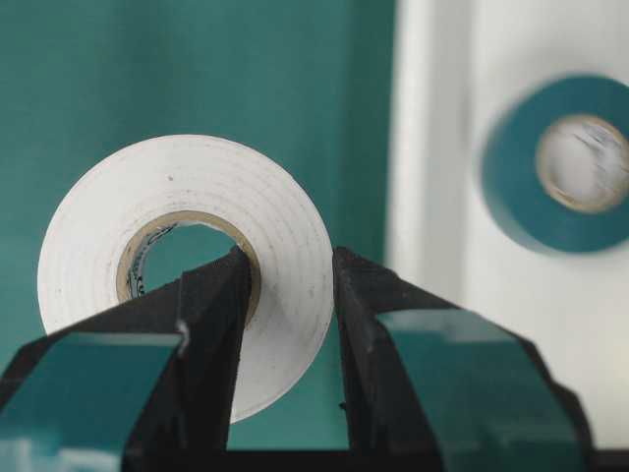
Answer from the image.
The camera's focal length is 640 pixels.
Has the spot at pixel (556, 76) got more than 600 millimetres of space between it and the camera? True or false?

False

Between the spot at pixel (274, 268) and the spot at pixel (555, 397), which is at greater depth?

The spot at pixel (274, 268)

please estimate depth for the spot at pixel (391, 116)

261 millimetres

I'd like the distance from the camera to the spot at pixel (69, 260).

152 millimetres

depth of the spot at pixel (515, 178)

245 millimetres

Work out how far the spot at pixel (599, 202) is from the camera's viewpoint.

249 millimetres

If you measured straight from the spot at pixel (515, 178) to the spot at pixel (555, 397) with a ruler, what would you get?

179 millimetres

